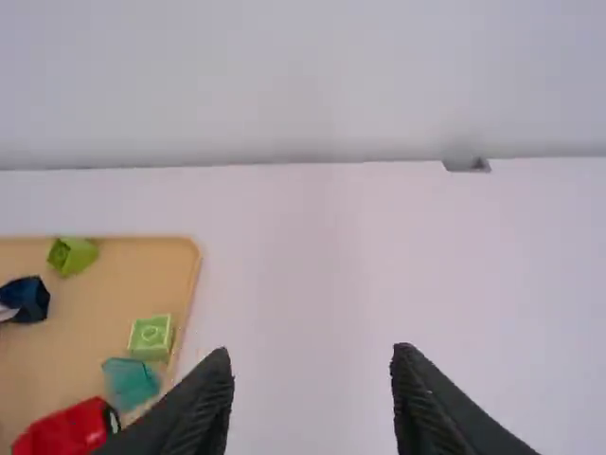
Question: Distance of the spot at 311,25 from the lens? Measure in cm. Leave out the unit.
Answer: 43.9

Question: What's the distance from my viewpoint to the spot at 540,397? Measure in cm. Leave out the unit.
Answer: 30.3

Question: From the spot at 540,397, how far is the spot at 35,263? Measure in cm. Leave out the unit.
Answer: 51.1

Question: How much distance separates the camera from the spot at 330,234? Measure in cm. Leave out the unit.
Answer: 43.8

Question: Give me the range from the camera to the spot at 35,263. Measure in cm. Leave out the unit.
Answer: 40.0

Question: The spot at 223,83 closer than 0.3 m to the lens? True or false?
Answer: false

